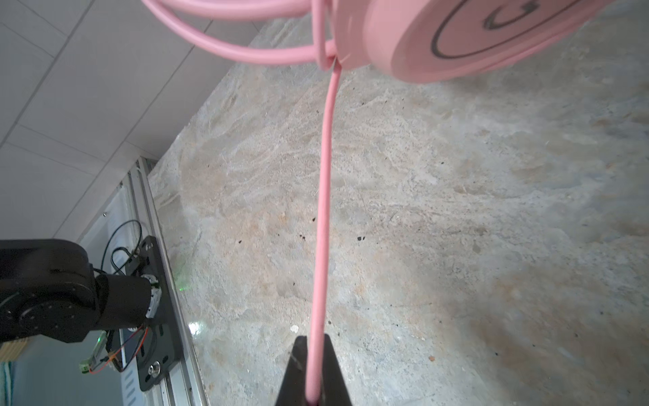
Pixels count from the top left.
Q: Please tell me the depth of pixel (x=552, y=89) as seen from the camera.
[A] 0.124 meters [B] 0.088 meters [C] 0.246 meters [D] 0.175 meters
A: D
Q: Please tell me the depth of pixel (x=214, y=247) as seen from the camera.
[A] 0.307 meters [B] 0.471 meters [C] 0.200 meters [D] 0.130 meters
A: A
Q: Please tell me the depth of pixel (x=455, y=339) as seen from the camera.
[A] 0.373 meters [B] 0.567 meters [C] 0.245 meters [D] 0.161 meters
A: D
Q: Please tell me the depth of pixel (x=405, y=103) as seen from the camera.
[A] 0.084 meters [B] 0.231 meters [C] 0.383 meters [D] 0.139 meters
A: B
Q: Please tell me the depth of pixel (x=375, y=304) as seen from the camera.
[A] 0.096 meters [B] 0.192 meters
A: B
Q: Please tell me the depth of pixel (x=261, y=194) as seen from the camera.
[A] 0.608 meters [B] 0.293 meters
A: B
